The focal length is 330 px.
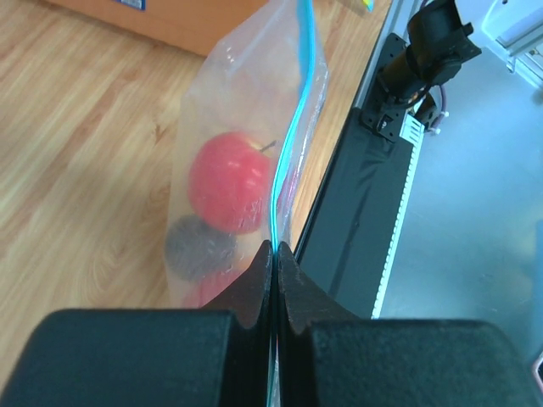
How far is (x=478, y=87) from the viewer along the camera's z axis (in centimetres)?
62.5

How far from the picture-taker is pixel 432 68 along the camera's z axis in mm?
419

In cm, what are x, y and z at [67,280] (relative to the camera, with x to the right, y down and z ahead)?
(-19.4, 6.9, 30.4)

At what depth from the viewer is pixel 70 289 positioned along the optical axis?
0.30 meters

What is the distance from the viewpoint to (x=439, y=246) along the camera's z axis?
49.1 centimetres

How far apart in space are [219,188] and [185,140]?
0.13 meters

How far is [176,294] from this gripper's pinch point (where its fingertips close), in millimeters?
212

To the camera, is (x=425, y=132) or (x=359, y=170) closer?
(x=359, y=170)

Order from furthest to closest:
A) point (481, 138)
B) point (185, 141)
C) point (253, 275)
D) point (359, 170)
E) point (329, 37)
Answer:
point (481, 138) → point (329, 37) → point (359, 170) → point (185, 141) → point (253, 275)

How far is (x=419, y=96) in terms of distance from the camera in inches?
19.40

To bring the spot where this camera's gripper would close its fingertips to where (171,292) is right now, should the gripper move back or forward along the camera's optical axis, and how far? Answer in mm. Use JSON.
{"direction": "forward", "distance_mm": 181}

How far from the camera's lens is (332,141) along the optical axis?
462mm

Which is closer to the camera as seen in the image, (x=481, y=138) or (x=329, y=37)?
(x=329, y=37)

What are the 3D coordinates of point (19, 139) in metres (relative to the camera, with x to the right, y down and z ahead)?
(-0.248, -0.064, 0.314)

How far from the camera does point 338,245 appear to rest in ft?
1.39

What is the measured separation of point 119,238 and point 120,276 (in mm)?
38

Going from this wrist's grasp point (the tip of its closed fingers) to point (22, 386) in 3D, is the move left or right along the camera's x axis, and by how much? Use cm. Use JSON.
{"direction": "left", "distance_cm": 2.1}

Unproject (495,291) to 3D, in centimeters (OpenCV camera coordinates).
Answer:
(34.4, 13.5, 51.7)

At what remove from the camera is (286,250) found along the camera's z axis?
13.5 centimetres

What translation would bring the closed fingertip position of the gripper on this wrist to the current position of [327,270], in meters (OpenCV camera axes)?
(0.063, 0.058, 0.259)

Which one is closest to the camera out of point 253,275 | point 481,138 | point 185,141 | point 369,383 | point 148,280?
point 369,383

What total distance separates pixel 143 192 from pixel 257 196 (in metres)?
0.16

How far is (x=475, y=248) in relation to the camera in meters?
0.52

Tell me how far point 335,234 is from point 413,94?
256mm

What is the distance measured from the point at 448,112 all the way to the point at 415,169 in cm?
15.1

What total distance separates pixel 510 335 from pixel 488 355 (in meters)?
0.62

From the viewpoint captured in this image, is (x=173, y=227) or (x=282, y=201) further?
(x=173, y=227)
